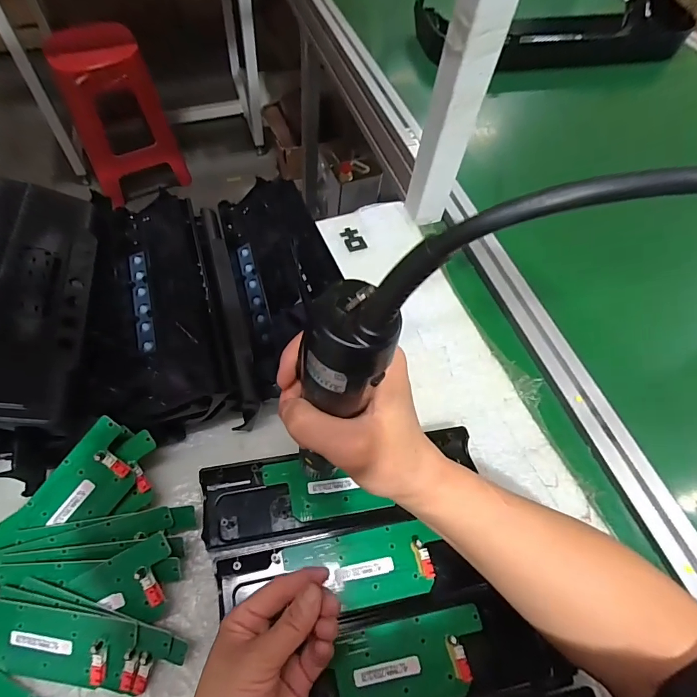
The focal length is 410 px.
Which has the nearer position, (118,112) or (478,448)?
(478,448)

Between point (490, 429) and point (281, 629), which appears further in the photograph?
point (490, 429)

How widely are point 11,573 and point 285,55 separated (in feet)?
7.446

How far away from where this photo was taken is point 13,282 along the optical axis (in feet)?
0.987

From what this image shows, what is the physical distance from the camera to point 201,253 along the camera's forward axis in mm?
406

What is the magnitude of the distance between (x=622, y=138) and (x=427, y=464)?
3.486 feet

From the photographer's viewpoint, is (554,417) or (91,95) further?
(91,95)

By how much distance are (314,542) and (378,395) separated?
0.189 m

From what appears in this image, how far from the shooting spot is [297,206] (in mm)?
469

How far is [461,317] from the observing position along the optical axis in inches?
19.29

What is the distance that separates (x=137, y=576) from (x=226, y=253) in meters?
0.305

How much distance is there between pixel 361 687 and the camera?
28.5 centimetres

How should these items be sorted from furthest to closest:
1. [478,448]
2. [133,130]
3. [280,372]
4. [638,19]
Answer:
[133,130] → [638,19] → [478,448] → [280,372]

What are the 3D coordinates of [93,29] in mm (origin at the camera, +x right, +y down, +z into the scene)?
(-878, -1084, 1377)

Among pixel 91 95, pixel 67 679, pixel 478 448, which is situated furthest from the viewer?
pixel 91 95

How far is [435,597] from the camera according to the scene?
12.69 inches

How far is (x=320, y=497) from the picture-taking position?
13.97 inches

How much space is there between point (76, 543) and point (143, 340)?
174mm

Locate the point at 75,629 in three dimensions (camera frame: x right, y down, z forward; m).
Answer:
(-0.200, 0.206, 0.268)

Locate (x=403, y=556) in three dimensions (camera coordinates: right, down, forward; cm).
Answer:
(4.4, 17.4, 33.6)

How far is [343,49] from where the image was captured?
788 mm

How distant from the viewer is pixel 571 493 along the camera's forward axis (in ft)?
1.279

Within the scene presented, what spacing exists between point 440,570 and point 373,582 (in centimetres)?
5.6
